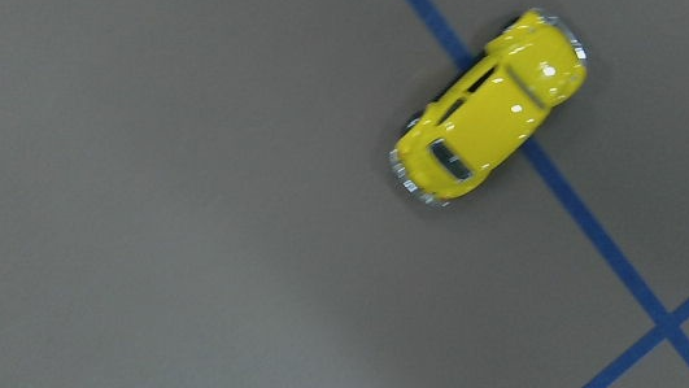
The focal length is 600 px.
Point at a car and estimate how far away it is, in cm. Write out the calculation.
Position in the image: (528, 70)
Endpoints: (458, 77), (521, 143)
Apparent span = sqrt((521 - 458)**2 + (143 - 77)**2) = 91 px
Real span ~ 4.6 cm
Distance = focal length * real span / apparent span = 600 * 4.6 / 91 = 30.3 cm
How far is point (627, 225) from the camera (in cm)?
34.7
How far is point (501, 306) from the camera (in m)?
0.35
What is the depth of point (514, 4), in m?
0.32
